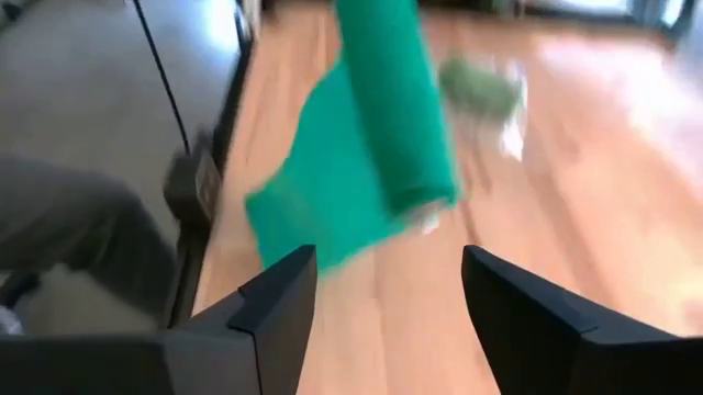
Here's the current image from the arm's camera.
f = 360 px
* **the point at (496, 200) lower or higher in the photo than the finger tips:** higher
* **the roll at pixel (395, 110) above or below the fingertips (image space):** above
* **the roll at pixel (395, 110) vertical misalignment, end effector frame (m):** up 0.041
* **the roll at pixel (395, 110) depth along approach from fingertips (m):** 0.034
